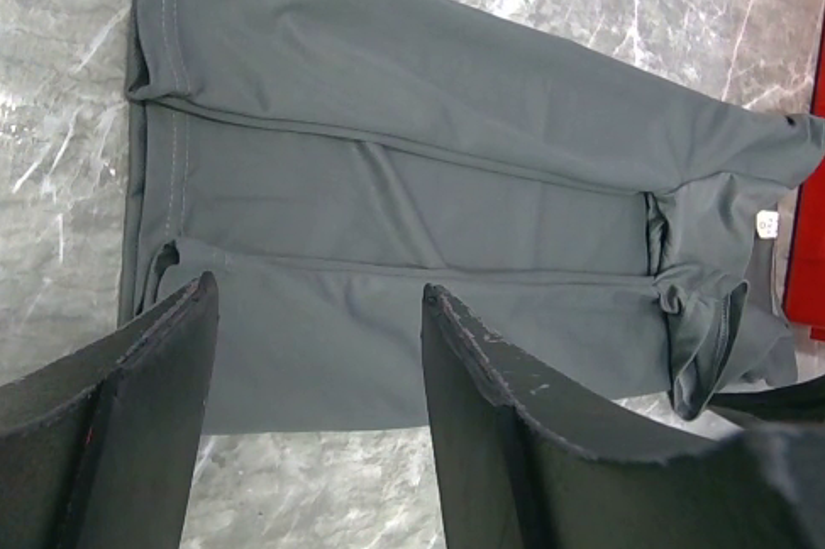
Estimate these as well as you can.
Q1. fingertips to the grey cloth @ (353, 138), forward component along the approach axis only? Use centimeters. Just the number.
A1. 16.7

